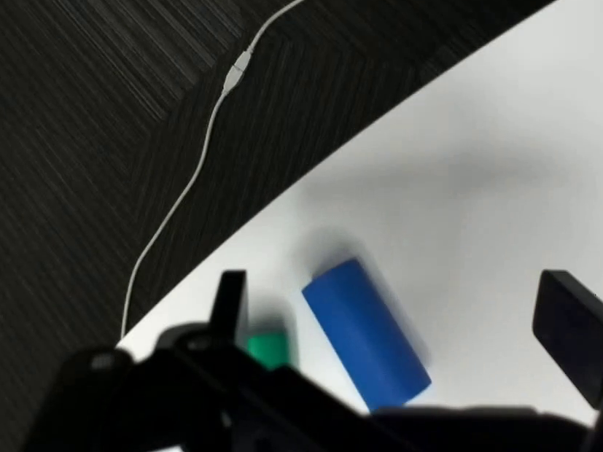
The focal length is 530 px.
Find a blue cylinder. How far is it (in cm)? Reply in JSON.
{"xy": [380, 360], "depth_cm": 22.2}
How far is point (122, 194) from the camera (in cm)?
111.1
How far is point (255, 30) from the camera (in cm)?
104.1
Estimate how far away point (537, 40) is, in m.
0.237
